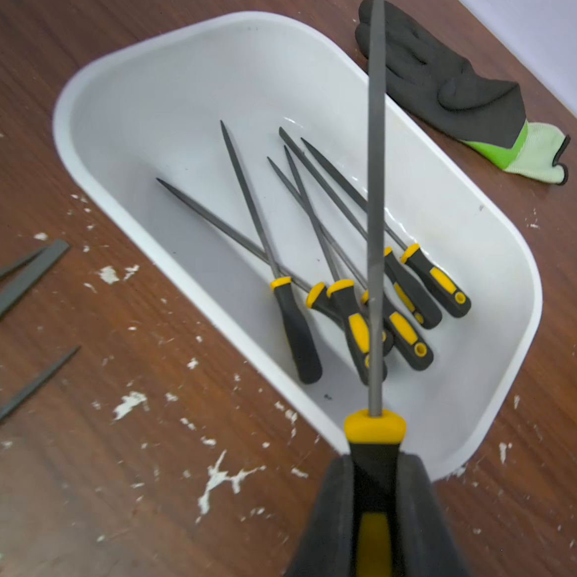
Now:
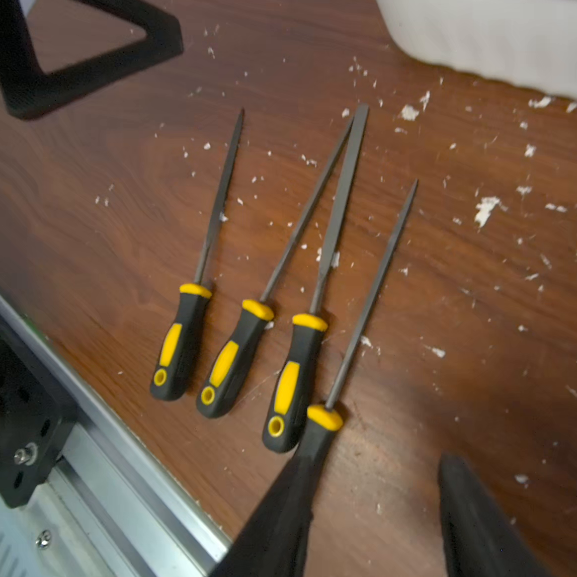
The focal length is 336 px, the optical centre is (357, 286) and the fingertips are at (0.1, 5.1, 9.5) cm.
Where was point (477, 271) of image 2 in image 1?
[88, 466]
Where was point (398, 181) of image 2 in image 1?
[57, 339]
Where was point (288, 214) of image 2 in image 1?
out of view
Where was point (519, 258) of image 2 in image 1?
[134, 462]
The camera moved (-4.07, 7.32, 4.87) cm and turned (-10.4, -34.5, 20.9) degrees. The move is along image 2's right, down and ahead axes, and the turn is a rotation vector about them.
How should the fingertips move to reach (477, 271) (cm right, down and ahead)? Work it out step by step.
Same point in image 1: (88, 466)
Lens distortion: small, but non-square pixels can throw off triangulation
Depth ≈ 15.9 cm
Right of the camera = (x - centre x) × depth / focal length = (477 - 357) × 15.9 / 336 = 5.7 cm
Down from the camera = (y - centre y) × depth / focal length = (271 - 286) × 15.9 / 336 = -0.7 cm
Offset = (right, down, depth) - fingertips = (5.7, -0.7, 15.9) - (0.1, 5.1, 9.5) = (5.6, -5.8, 6.4) cm
Would the fingertips close on that exact spot? no
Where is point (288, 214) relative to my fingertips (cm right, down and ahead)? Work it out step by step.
Same point in image 1: out of view, so can't triangulate
Depth ≈ 20.4 cm
Right of the camera ≈ -4.2 cm
Down from the camera ≈ -4.1 cm
Offset = (right, down, depth) - fingertips = (-4.2, -4.1, 20.4) - (0.1, 5.1, 9.5) = (-4.3, -9.2, 10.9) cm
Would the fingertips close on that exact spot? no
